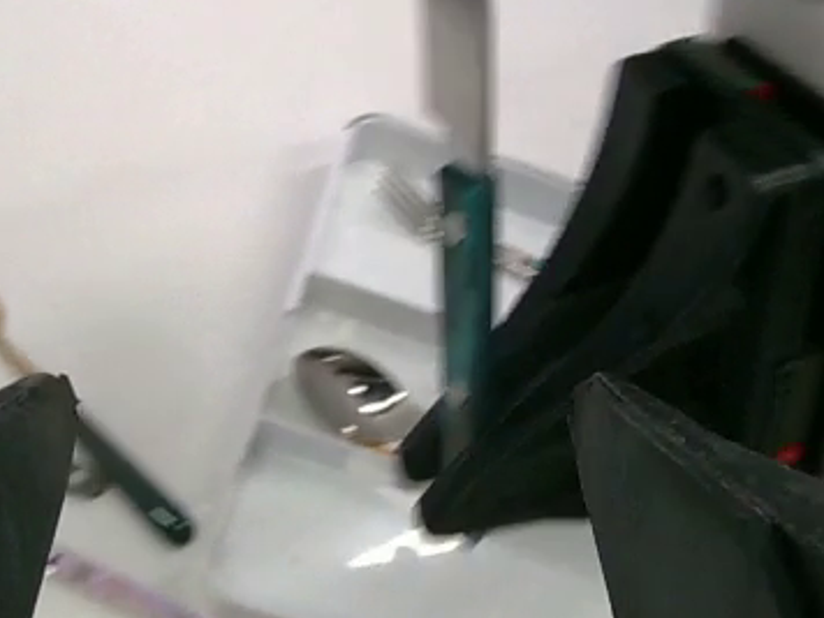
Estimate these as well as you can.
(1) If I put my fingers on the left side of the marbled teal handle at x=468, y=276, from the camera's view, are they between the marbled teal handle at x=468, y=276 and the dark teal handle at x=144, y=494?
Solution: Yes
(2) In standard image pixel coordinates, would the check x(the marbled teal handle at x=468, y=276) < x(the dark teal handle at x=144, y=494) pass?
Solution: No
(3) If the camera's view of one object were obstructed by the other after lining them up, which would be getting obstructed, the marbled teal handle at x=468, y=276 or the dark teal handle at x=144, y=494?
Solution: The dark teal handle
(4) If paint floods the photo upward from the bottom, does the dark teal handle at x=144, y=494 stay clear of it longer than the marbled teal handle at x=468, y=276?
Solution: No
